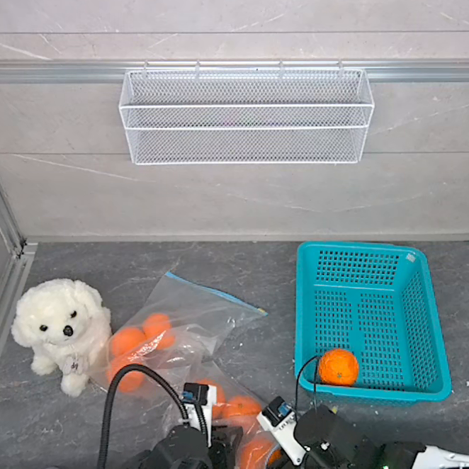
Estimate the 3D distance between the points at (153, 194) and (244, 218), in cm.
21.7
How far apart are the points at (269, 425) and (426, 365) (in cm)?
35.3
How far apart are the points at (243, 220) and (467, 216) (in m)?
0.532
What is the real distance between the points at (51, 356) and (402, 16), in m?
0.850
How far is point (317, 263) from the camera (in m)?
1.106
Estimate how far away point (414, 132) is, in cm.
104.8
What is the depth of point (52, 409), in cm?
96.0
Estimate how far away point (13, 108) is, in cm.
100.7
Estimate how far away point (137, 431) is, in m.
0.931
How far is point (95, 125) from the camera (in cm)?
103.4
